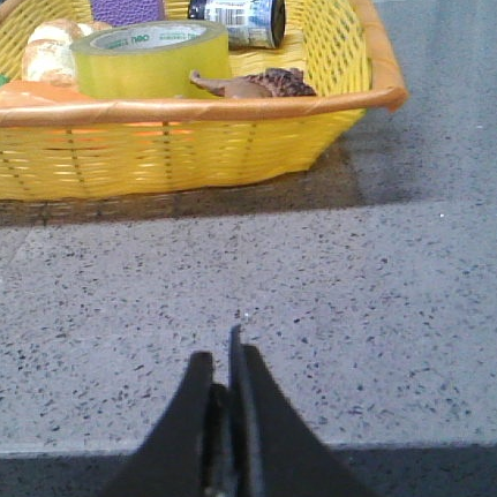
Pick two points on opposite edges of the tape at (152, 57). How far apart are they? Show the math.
Actual size ≈ 10.4 cm
Edge pixels: (75, 61), (229, 57)
Size in pixels = √((229 − 75)² + (61 − 57)²) = 154 px
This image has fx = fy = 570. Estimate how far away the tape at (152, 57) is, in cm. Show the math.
Depth = focal length × actual size ÷ size in pixels = 570 × 10.4 ÷ 154 = 38.5 cm
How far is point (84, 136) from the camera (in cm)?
27.8
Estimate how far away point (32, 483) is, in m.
0.190
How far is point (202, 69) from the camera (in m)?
0.376
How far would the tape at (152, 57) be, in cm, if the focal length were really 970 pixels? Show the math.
Depth = focal length × actual size ÷ size in pixels = 970 × 10.4 ÷ 154 = 65.5 cm
